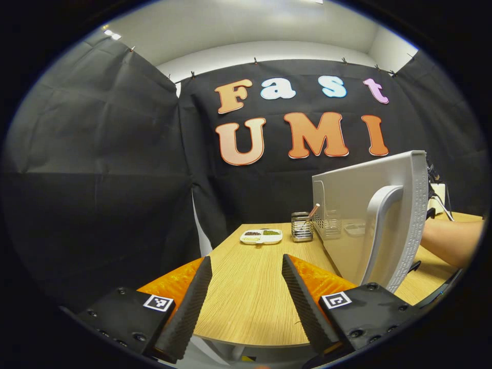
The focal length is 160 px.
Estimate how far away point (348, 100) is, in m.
0.76
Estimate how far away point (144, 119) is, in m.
0.72
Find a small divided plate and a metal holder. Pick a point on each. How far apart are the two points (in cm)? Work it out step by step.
Small divided plate: at (247, 239), depth ≈ 58.4 cm
Metal holder: at (302, 222), depth ≈ 57.0 cm
Gap across the image ≈ 21.5 cm
Depth gap = 58.4 - 57.0 = 1.4 cm
Distance = √(gap across the image² + depth gap²) = √(21.5² + 1.4²) = 21.5 cm
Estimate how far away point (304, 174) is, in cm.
87.5
